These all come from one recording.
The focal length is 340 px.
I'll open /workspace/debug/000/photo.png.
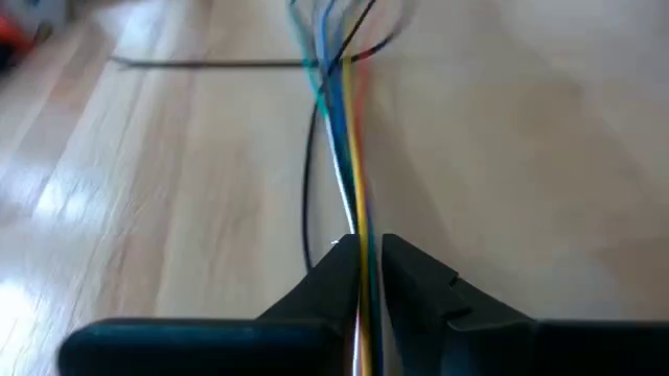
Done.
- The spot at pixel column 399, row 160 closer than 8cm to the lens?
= No
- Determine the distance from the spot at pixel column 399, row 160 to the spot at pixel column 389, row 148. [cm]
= 0.8
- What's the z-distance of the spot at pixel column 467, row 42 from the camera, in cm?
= 17.4
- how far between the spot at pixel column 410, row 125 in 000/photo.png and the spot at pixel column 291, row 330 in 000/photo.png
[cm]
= 12.9
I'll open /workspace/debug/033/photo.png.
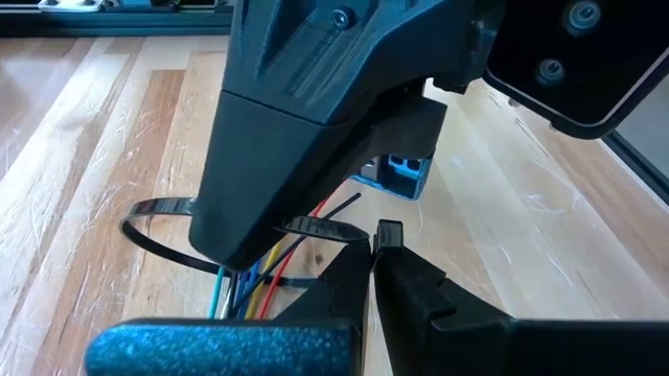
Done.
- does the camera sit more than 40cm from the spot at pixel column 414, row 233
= No
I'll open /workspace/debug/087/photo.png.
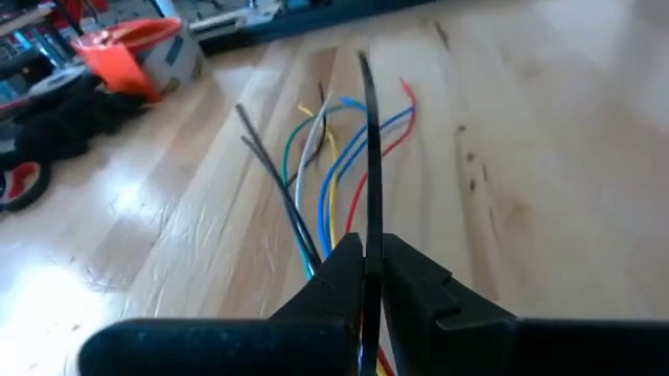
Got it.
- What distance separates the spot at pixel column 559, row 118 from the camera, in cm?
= 18.4
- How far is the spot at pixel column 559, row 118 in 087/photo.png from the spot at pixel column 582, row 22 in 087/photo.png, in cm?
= 12.7
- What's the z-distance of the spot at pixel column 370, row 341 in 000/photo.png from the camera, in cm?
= 9.8
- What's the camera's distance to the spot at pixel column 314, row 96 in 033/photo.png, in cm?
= 7.4
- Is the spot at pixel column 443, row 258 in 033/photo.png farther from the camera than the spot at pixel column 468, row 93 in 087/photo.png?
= No
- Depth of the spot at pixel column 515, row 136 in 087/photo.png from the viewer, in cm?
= 18.3
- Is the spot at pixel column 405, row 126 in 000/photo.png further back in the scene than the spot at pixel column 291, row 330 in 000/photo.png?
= Yes
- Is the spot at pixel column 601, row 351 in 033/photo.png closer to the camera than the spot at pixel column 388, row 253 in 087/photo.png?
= Yes
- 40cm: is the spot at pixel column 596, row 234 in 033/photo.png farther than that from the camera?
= No
